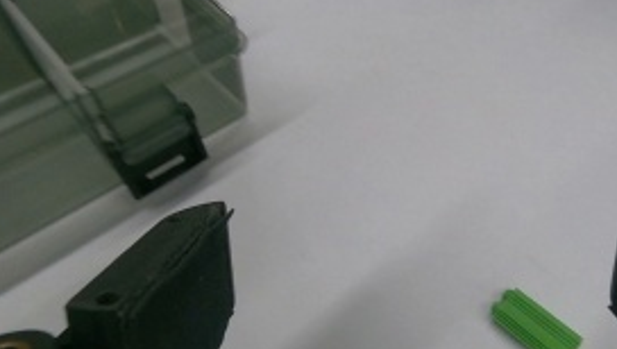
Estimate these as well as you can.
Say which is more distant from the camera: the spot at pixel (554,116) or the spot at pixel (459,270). spot at pixel (554,116)
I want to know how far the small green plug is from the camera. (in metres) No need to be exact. 0.13
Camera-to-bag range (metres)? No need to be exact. no bag in view
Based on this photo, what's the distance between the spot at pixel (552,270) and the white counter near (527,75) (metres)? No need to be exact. 0.09
